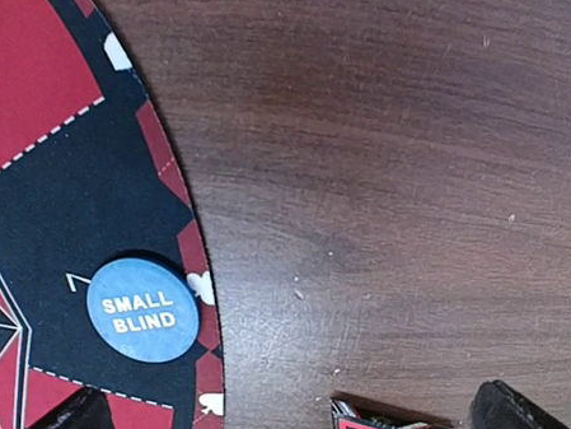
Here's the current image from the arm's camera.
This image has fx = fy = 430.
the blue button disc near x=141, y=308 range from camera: 17 cm.
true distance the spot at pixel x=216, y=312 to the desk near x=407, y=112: 11 cm.
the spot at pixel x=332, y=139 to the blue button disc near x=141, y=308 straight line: 10 cm.
